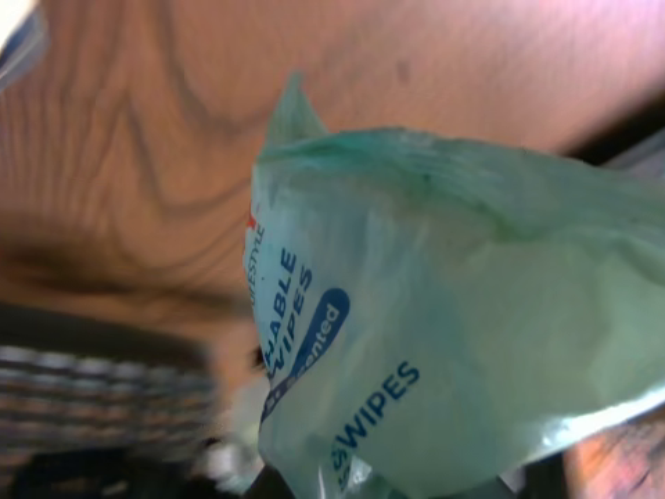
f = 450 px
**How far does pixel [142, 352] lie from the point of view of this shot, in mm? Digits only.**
534

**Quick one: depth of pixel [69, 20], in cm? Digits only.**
17.8

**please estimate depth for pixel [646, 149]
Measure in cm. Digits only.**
20.6

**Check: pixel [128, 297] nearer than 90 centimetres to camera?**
yes

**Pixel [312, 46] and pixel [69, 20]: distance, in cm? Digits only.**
9.4

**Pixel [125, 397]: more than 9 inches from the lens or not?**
yes

